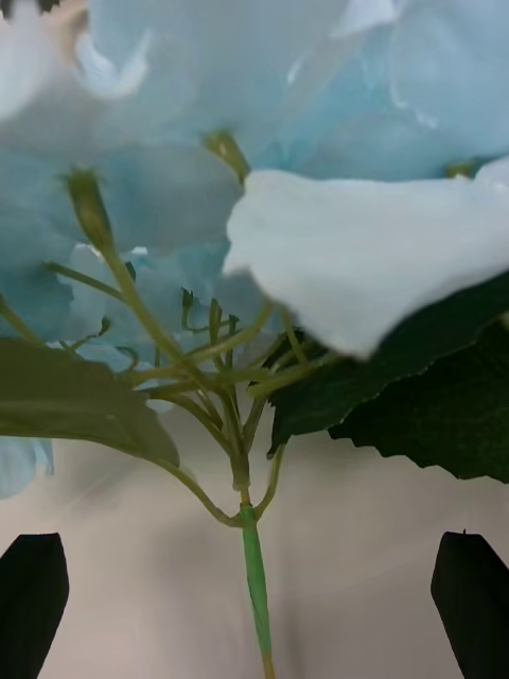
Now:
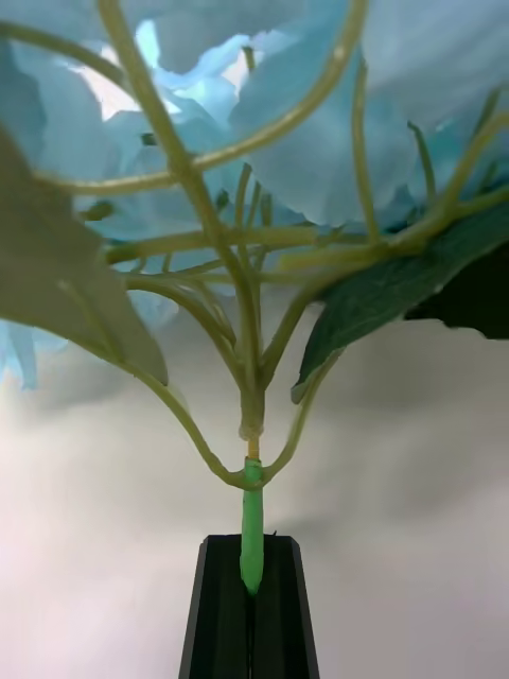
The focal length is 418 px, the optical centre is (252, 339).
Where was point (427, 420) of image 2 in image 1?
[360, 484]
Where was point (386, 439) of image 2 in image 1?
[326, 502]
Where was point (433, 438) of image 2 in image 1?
[365, 499]
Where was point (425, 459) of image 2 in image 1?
[360, 518]
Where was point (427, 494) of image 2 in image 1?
[364, 547]
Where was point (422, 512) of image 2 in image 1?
[360, 563]
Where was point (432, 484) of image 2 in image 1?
[367, 538]
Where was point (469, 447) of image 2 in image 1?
[396, 505]
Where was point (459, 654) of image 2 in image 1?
out of view
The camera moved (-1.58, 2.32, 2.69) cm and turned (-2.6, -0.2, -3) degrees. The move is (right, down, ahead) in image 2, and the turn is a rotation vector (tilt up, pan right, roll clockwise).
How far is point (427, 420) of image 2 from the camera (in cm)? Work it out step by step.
Same point in image 1: (360, 484)
Lens distortion: small
Corrected for the turn = (360, 484) rotated by (2.6, 0.2, 3) degrees = (353, 469)
Parallax in x = 353 - 427 = -74 px
Pixels from centre = 353 - 252 = 101 px
Depth = (focal length · move right - pixels from centre · move ahead) / parallax = (418 · (-1.58) - 101 · 2.69) / (-74) = (-660.44 - 271.69) / (-74) = -932.13 / (-74) = 12.6 cm
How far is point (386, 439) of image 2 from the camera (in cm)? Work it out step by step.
Same point in image 1: (326, 502)
Lens distortion: small
Corrected for the turn = (326, 502) rotated by (2.6, 0.2, 3) degrees = (318, 484)
Parallax in x = 318 - 386 = -68 px
Pixels from centre = 318 - 252 = 66 px
Depth = (focal length · move right - pixels from centre · move ahead) / parallax = (418 · (-1.58) - 66 · 2.69) / (-68) = (-660.44 - 177.54) / (-68) = -837.98 / (-68) = 12.3 cm
